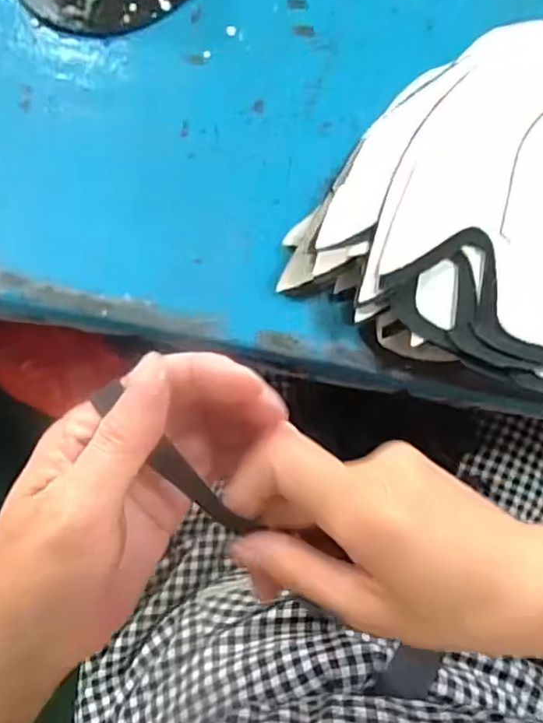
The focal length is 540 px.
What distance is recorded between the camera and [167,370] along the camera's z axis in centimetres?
17.9

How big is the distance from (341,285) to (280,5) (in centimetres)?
21.5

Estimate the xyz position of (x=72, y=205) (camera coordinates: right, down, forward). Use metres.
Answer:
(-0.129, -0.098, 0.365)

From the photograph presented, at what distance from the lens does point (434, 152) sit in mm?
327

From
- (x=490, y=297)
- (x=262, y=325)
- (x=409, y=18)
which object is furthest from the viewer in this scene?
(x=409, y=18)

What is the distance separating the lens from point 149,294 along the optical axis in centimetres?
35.2

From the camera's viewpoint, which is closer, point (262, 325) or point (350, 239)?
point (350, 239)

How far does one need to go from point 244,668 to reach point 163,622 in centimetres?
9.2

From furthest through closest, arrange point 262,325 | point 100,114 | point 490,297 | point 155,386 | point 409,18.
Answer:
point 409,18
point 100,114
point 262,325
point 490,297
point 155,386

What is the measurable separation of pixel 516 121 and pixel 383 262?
11.2cm

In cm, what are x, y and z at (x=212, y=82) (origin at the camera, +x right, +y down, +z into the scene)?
(-4.1, -18.4, 39.8)

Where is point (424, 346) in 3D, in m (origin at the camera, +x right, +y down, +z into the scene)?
(0.087, -0.006, 0.319)

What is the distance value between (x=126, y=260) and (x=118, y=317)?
0.039 meters

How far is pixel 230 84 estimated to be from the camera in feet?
1.313

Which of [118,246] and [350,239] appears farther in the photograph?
[118,246]

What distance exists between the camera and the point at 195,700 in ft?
0.934

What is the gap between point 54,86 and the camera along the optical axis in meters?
0.384

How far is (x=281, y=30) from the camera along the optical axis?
0.416 m

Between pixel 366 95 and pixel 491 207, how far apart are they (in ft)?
0.461

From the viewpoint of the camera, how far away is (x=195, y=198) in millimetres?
374

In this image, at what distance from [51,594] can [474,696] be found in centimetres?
23.2

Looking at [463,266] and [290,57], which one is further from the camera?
[290,57]

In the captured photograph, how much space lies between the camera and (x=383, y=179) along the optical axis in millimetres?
323
